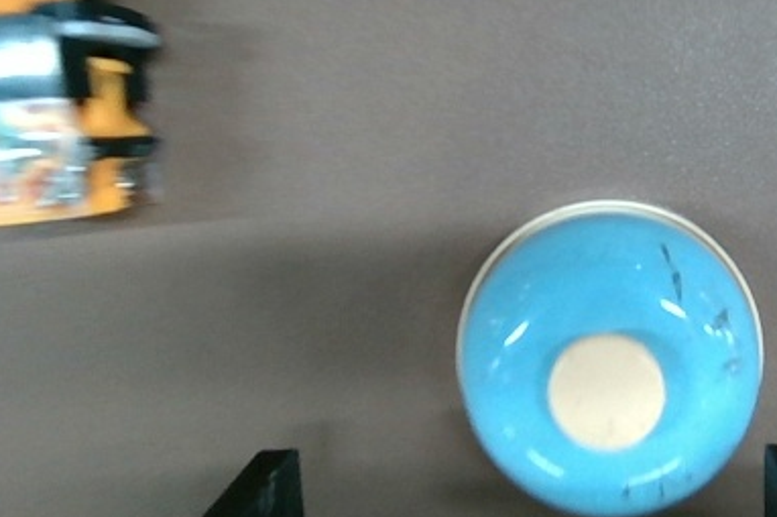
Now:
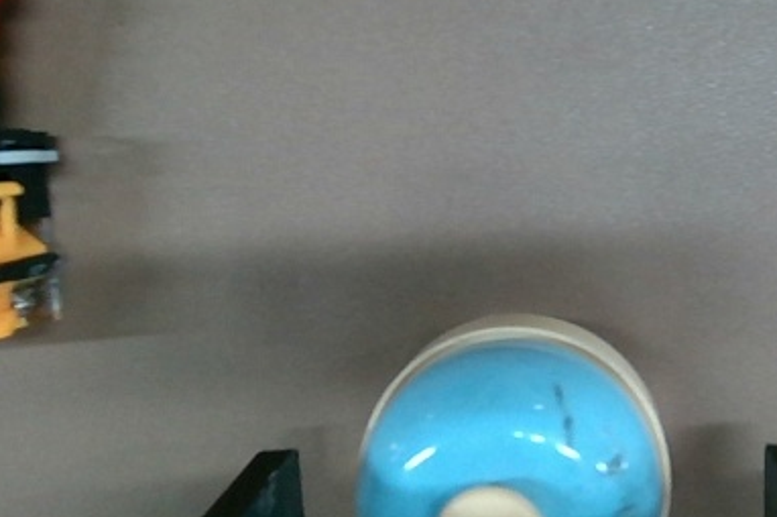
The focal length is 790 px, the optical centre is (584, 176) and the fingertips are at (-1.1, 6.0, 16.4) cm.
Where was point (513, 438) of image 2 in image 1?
[624, 290]
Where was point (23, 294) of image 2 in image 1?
[126, 172]
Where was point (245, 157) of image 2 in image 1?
[333, 45]
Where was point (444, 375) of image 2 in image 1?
[541, 247]
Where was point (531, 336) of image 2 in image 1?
[628, 208]
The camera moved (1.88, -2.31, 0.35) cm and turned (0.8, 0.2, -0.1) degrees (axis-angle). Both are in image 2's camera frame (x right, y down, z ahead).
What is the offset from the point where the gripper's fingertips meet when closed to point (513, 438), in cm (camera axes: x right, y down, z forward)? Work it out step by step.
Match in image 1: (624, 290)
Lens distortion: small
With the camera's turn undone = (624, 290) rotated by (-0.8, -0.2, 0.1) degrees = (621, 301)
Parallax in y = 301 - 438 = -137 px
Pixels from centre = 301 - 176 = 125 px
Depth = (focal length * move down - pixels from centre * move ahead) / parallax = (790 * (-2.31) - 125 * 0.35) / (-137) = (-1824.9 - 43.75) / (-137) = -1868.65 / (-137) = 13.6 cm
Right of the camera = (x - centre x) * depth / focal length = (513 - 584) * 13.6 / 790 = -1.2 cm
Down from the camera = (y - centre y) * depth / focal length = (438 - 176) * 13.6 / 790 = 4.5 cm
Offset = (right, down, depth) - fingertips = (-1.2, 4.5, 13.6) - (-1.1, 6.0, 16.4) = (-0.1, -1.5, -2.8) cm
Between the fingers? maybe
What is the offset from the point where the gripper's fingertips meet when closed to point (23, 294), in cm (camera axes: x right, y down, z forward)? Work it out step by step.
Match in image 1: (126, 172)
Lens distortion: small
With the camera's turn undone = (126, 172) rotated by (-0.8, -0.2, 0.1) degrees = (122, 182)
Parallax in y = 182 - 294 = -112 px
Pixels from centre = 182 - 176 = 6 px
Depth = (focal length * move down - pixels from centre * move ahead) / parallax = (790 * (-2.31) - 6 * 0.35) / (-112) = (-1824.9 - 2.1) / (-112) = -1827 / (-112) = 16.3 cm
Right of the camera: about -11.8 cm
Down from the camera: about 2.4 cm
Offset = (right, down, depth) - fingertips = (-11.8, 2.4, 16.3) - (-1.1, 6.0, 16.4) = (-10.7, -3.6, -0.1) cm
Between the fingers? no
